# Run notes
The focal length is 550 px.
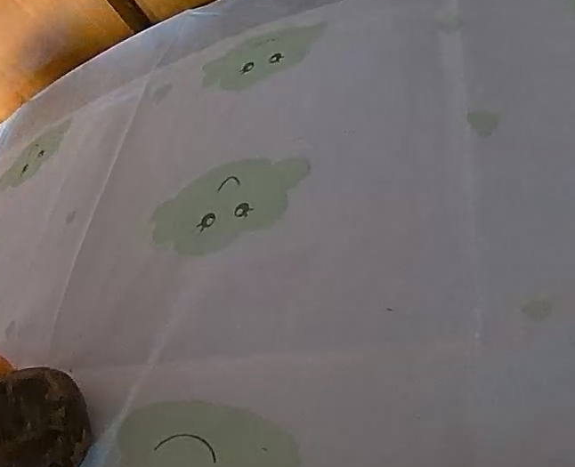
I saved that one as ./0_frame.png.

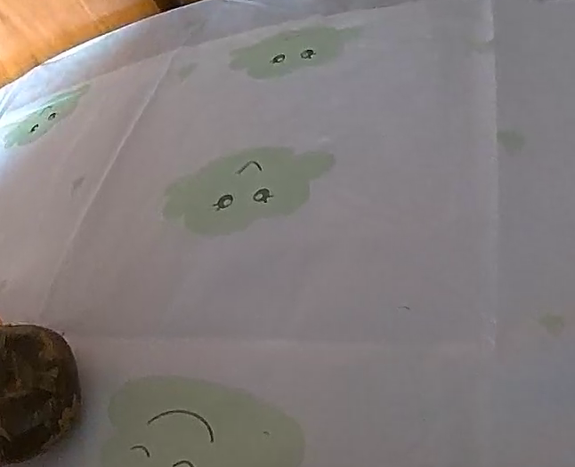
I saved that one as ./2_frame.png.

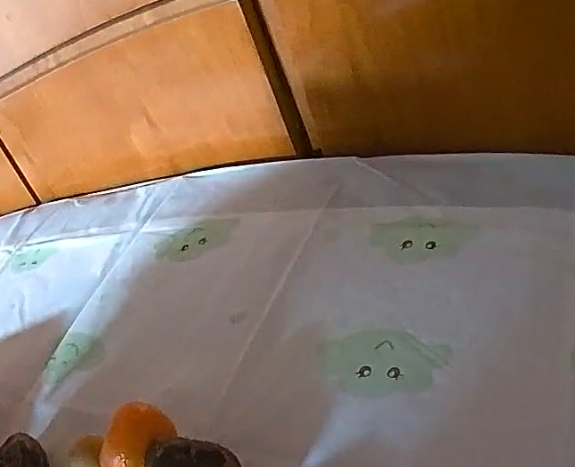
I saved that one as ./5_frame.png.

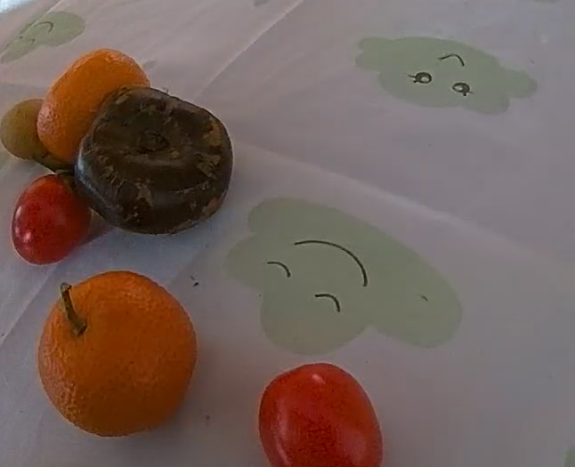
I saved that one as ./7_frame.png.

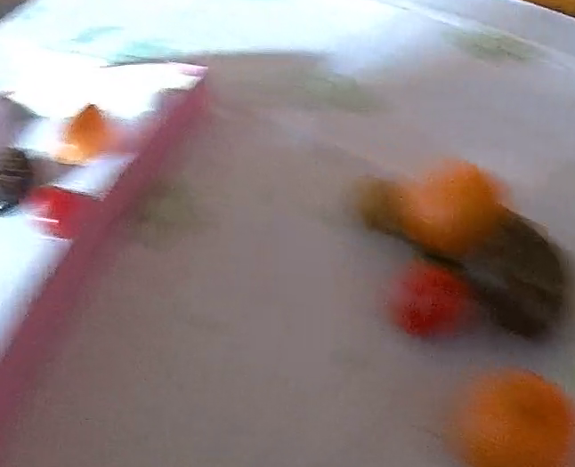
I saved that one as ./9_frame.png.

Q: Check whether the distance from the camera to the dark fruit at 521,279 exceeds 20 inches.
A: Nope.
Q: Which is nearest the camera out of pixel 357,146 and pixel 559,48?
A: Pixel 357,146.
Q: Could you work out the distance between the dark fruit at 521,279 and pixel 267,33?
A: Roughly 11.4 inches.
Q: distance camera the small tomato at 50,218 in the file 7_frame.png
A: Roughly 6.1 inches.
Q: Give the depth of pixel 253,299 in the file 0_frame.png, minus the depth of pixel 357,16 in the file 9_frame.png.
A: -8.8 inches.
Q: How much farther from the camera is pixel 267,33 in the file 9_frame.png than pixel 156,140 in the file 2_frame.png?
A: 5.7 inches.
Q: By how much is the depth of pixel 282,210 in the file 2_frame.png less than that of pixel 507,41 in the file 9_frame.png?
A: 6.3 inches.
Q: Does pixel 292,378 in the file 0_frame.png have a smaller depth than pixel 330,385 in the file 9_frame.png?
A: Yep.
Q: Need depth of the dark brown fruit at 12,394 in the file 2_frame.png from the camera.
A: Roughly 5.8 inches.
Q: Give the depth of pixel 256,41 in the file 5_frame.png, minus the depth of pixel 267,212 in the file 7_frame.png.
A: 9.9 inches.
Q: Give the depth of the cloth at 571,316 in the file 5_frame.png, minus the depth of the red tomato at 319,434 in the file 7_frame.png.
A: 5.3 inches.
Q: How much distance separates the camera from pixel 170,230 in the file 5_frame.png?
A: Roughly 16.9 inches.
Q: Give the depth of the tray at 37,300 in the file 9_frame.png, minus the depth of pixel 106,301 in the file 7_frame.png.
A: 3.4 inches.
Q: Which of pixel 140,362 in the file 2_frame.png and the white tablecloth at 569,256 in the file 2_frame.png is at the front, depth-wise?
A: The white tablecloth at 569,256 in the file 2_frame.png.
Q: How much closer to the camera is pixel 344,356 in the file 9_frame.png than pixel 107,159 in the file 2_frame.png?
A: 2.2 inches.
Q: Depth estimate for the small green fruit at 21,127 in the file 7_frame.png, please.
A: Roughly 7.5 inches.
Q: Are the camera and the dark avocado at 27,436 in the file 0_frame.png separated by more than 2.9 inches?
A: Yep.
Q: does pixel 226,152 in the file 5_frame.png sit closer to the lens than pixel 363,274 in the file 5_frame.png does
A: Nope.
